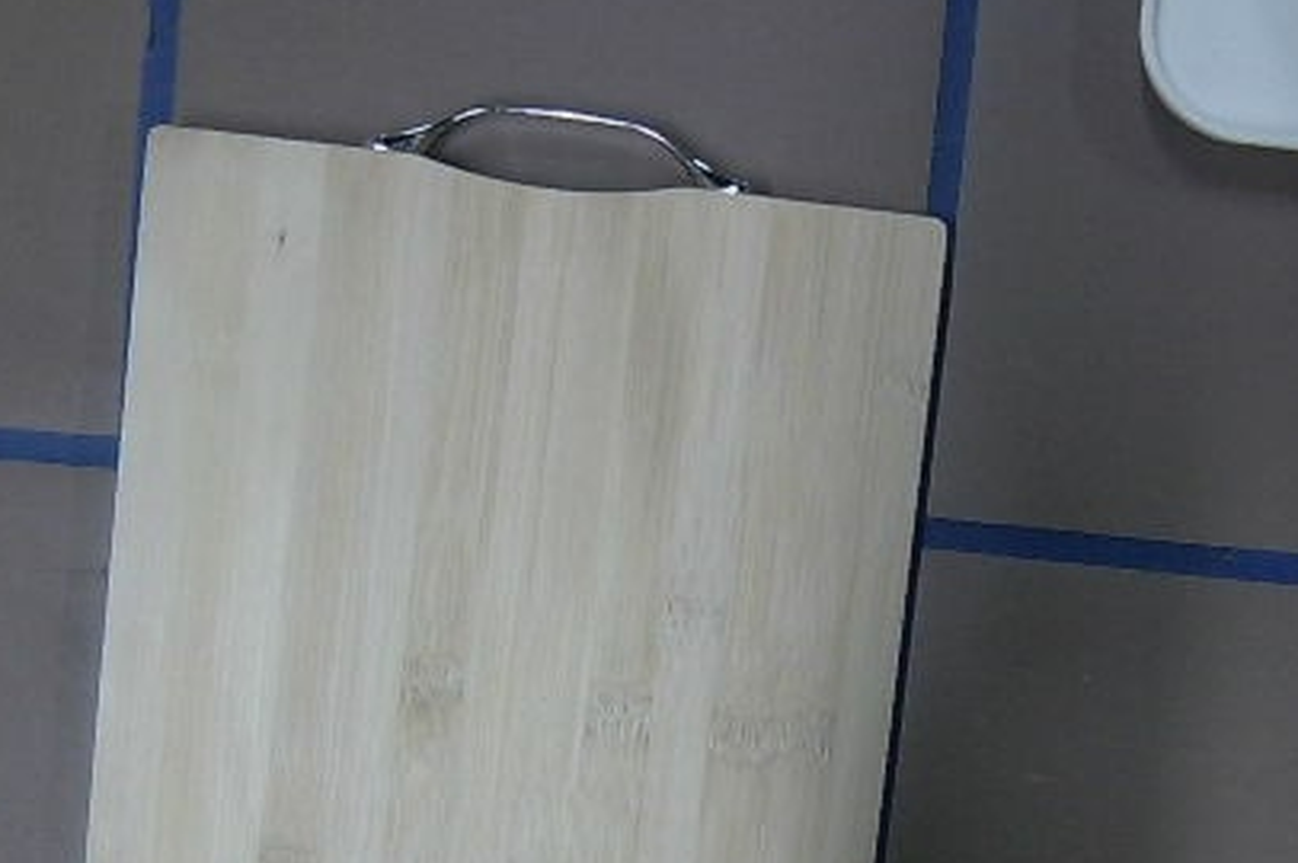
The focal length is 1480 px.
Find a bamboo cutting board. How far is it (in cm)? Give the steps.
Position in the image: (513, 544)
Endpoints: (103, 659), (884, 746)
Size in pixels = sqrt((884 - 103)^2 + (746 - 659)^2) = 786 px
Physical size ≈ 24.2 cm
Distance from the camera = focal length * physical size / size in pixels = 1480 * 24.2 / 786 = 45.6 cm
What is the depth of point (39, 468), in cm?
46.1
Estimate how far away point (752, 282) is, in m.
0.447
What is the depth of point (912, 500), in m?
0.455
